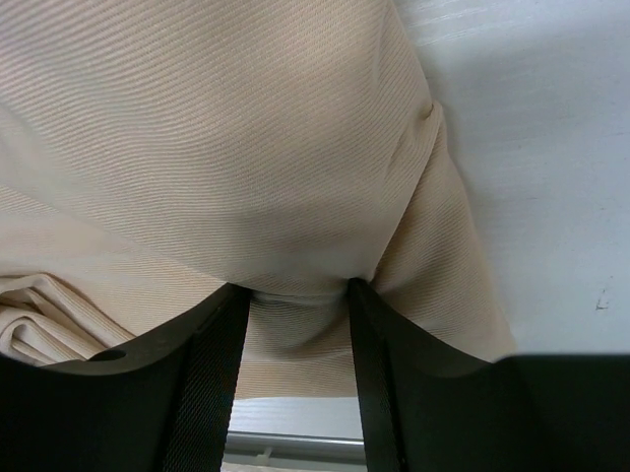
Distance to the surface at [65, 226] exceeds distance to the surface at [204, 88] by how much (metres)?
0.067 m
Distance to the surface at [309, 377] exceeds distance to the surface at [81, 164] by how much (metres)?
0.067 m
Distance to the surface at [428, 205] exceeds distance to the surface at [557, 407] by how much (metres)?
0.091 m
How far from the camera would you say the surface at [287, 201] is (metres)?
0.106 m
